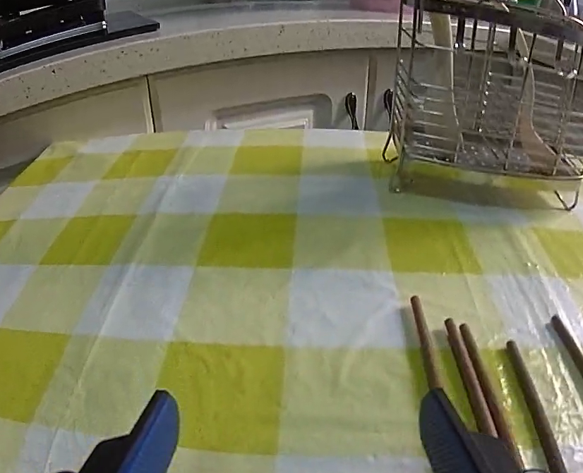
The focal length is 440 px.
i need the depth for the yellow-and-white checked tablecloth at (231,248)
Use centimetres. Approx. 26.4 cm
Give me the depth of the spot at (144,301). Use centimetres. Approx. 22.6 cm
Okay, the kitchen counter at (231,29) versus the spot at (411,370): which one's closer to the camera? The spot at (411,370)
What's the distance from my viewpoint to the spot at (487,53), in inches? Approx. 9.5 in
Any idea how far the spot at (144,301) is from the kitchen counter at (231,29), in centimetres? Approx. 34.2 cm
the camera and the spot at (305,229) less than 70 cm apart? Yes
